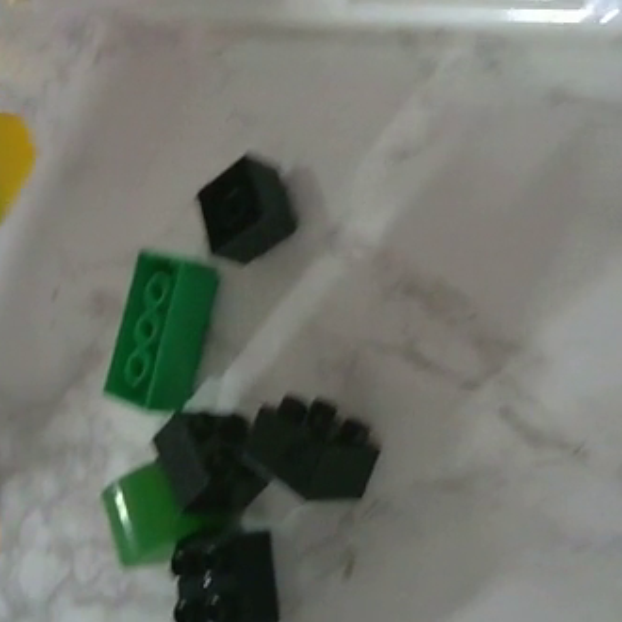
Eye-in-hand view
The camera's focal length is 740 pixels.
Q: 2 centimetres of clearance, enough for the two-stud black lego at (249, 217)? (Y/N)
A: N
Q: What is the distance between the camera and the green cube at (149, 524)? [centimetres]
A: Roughly 27.3 centimetres.
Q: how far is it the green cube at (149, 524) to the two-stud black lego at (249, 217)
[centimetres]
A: Best guess: 12.0 centimetres.
